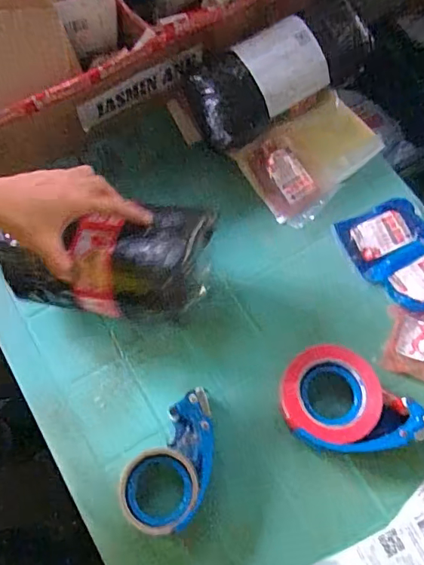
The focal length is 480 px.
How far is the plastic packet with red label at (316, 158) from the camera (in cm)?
68.3
